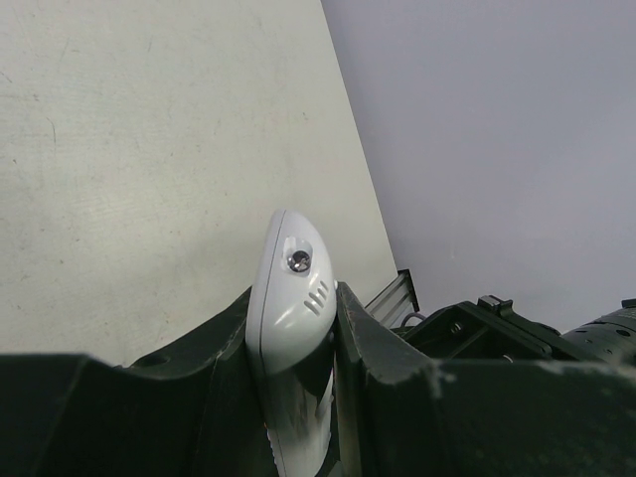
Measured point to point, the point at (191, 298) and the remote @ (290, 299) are 29.5 centimeters apart.
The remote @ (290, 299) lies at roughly 9.2 centimeters from the camera.
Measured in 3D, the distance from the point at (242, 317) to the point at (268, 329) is 1.7 centimeters.
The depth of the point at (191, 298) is 36.3 centimeters.
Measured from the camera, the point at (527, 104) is 64.5 centimeters away.
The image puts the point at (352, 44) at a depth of 76.8 centimeters.
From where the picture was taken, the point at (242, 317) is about 10.3 centimeters away.
